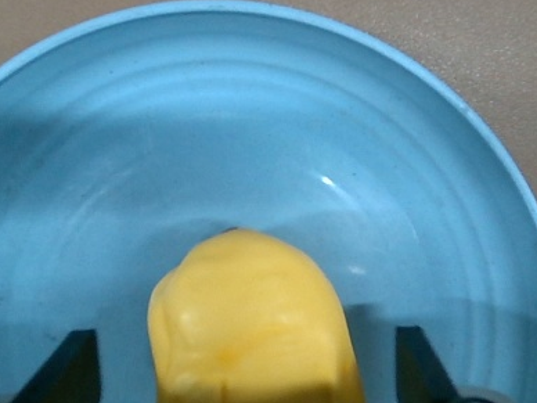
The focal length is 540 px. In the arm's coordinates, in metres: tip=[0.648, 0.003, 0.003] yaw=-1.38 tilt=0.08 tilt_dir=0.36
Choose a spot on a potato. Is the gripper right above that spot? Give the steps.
Potato: pixel (253, 369)
Spot straight below the gripper: (247, 342)
Error right in the picture ≈ 0.005 m
Error up in the picture ≈ 0.014 m, after correcting for the viewing angle (in raw pixels, the point is below the landing spot)
Picture right, in the arm's axes = (cos(yaw), sin(yaw)) = (cos(-1.38), sin(-1.38)) = (0.190, -0.982)
Picture up, in the arm's axes = (-sin(yaw), cos(yaw)) = (0.982, 0.190)
Move = error right × picture right + error up × picture up = 0.005 × (0.190, -0.982) + 0.014 × (0.982, 0.190) = (0.015, -0.002) m
Goal = tip + move = (0.648, 0.003) + (0.015, -0.002) = (0.663, 0.001) m
Distance to move = √(0.015² + (-0.002)²) = 0.015 m
Lined up (within 0.02 m)? 0.015 < 0.02, so yes
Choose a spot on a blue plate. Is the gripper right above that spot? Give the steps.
Blue plate: pixel (44, 216)
Spot straight below the gripper: (247, 342)
Error right in the picture ≈ -0.059 m
Error up in the picture ≈ 0.040 m
Picture right, in the arm's axes = (cos(yaw), sin(yaw)) = (cos(-1.38), sin(-1.38)) = (0.190, -0.982)
Picture up, in the arm's axes = (-sin(yaw), cos(yaw)) = (0.982, 0.190)
Move = error right × picture right + error up × picture up = -0.059 × (0.190, -0.982) + 0.040 × (0.982, 0.190) = (0.028, 0.066) m
Goal = tip + move = (0.648, 0.003) + (0.028, 0.066) = (0.676, 0.069) m
Distance to move = √(0.028² + 0.066²) = 0.072 m
Lined up (within 0.02 m)? 0.072 ≥ 0.02, so no
